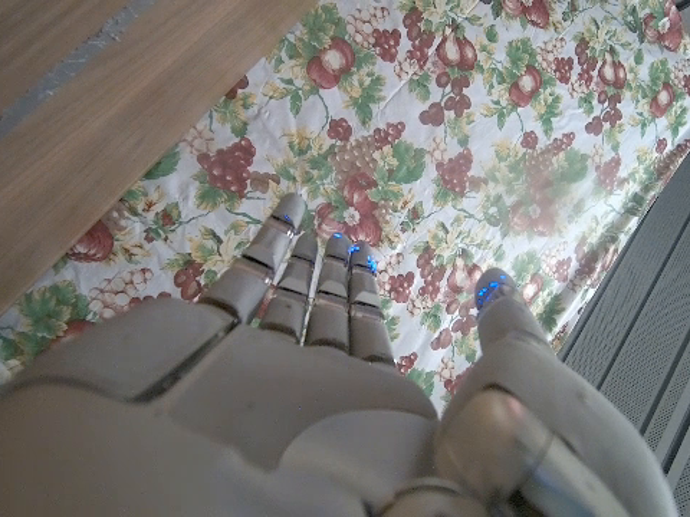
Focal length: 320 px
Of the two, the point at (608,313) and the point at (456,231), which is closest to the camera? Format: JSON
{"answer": "point at (456,231)"}

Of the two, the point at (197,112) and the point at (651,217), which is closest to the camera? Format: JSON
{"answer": "point at (197,112)"}

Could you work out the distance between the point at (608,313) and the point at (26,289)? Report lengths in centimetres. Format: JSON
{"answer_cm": 189.0}

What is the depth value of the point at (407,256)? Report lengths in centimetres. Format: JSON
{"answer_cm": 62.3}

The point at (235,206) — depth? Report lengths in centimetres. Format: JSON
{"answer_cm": 55.0}

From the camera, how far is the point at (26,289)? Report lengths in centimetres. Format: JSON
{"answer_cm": 47.5}

